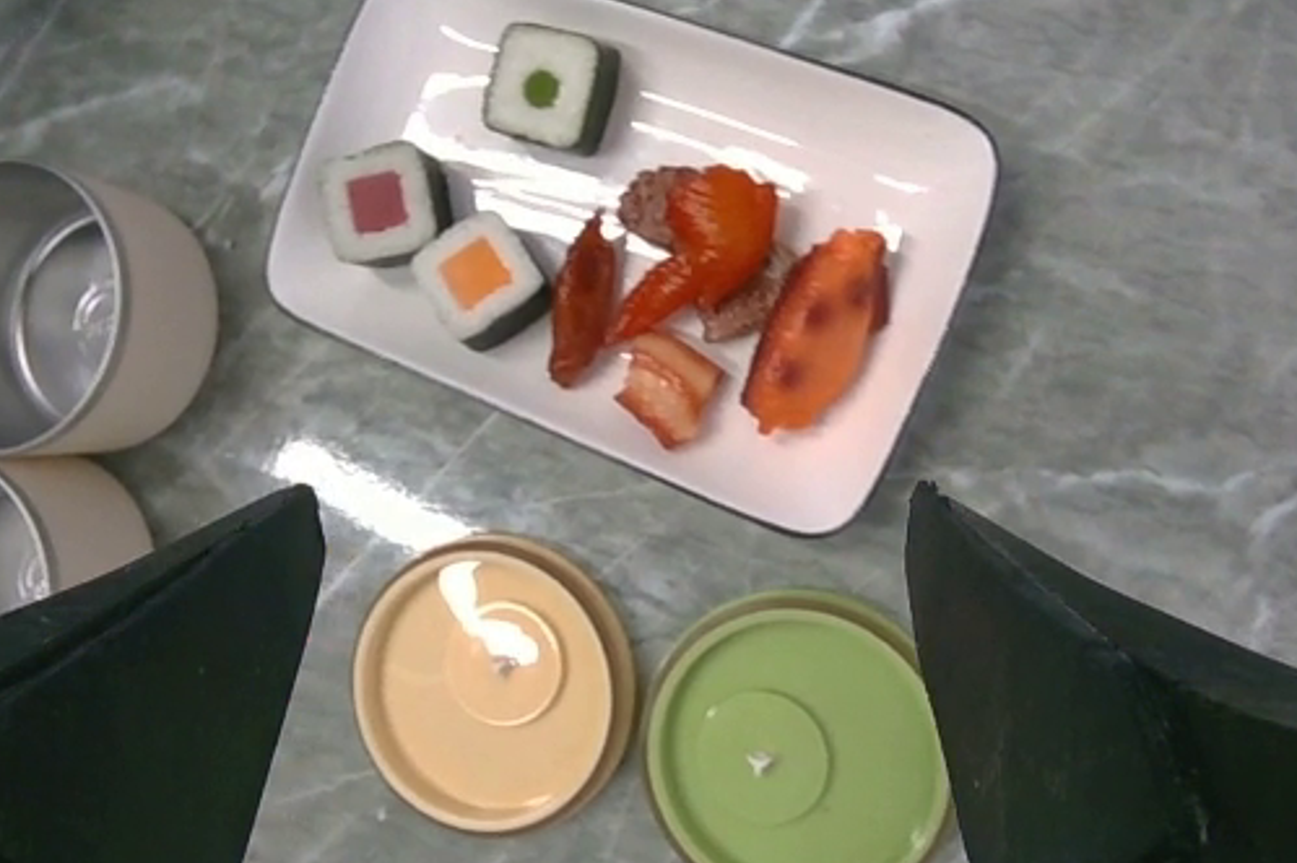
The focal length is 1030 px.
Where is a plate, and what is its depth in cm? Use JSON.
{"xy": [864, 157], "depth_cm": 35.8}
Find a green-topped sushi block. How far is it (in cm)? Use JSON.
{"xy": [552, 92], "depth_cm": 37.1}
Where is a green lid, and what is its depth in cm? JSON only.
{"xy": [794, 749], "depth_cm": 36.0}
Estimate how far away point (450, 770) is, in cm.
39.5
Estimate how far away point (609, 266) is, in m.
0.38
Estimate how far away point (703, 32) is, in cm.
36.5
